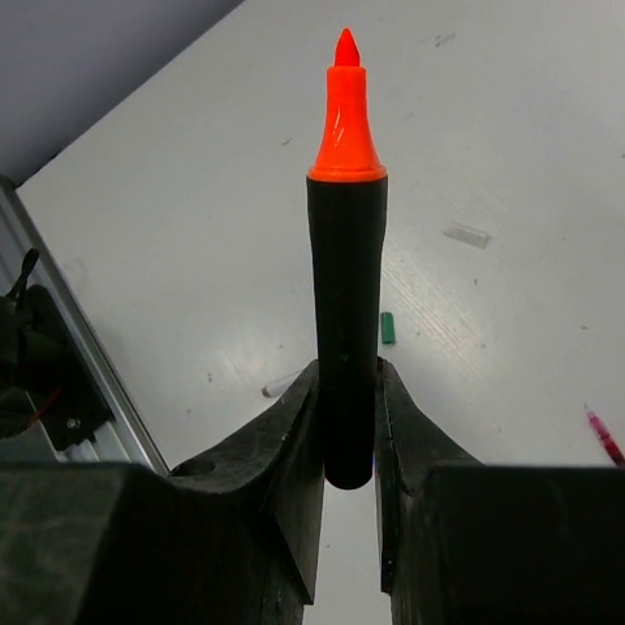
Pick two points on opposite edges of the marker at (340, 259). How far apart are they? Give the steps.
Actual span ≈ 1.4 cm
Opposite edges: (313, 259), (380, 259)
Span in pixels = 380 − 313 = 67 px
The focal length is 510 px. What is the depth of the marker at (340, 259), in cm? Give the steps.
Depth = focal length × actual span ÷ span in pixels = 510 × 1.4 ÷ 67 = 10.7 cm
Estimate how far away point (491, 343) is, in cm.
48.8
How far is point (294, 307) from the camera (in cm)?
54.1
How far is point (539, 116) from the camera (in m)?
0.540
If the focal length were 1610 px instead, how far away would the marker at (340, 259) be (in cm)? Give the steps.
Depth = focal length × actual span ÷ span in pixels = 1610 × 1.4 ÷ 67 = 33.6 cm
